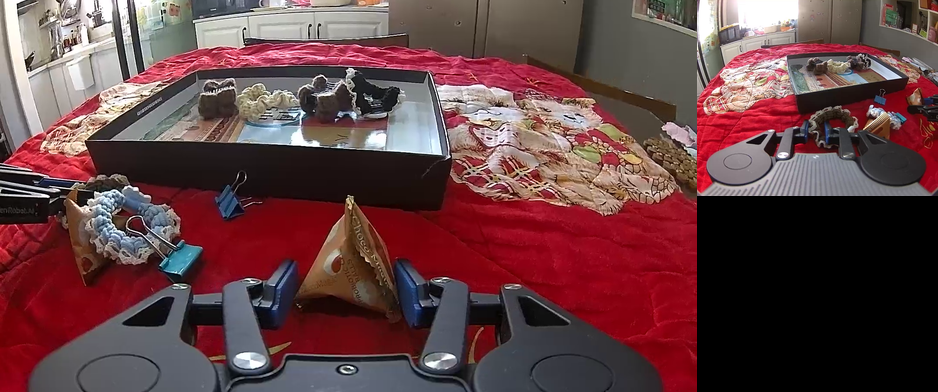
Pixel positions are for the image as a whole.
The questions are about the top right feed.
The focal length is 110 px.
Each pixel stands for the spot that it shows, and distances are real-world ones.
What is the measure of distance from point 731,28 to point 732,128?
1.977 meters

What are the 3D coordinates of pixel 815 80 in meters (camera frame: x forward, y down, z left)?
(0.269, -0.037, 0.003)

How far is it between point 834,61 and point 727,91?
31.7 centimetres

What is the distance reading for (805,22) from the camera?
3.893 feet

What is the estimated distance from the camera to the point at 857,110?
0.197 m

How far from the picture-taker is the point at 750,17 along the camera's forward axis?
59.60 inches

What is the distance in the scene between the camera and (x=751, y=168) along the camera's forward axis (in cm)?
4.4

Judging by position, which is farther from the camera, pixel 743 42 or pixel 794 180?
pixel 743 42

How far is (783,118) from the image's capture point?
7.03 inches

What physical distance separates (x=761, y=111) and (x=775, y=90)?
0.065m

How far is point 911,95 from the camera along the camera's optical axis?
20.1 cm

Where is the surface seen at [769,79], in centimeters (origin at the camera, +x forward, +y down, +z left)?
(27.2, -4.3, 12.0)

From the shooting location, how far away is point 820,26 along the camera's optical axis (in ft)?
4.121

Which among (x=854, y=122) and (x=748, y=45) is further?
(x=748, y=45)

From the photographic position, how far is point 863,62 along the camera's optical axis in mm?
310

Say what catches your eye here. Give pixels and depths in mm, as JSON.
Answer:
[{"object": "red quilt", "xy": [742, 117], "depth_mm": 170}, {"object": "blue binder clip", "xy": [880, 99], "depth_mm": 216}, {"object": "brown crocheted scrunchie", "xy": [833, 115], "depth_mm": 168}, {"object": "black box", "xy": [848, 98], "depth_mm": 200}]

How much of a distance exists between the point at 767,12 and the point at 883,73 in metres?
2.277

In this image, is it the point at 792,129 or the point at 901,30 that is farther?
the point at 901,30
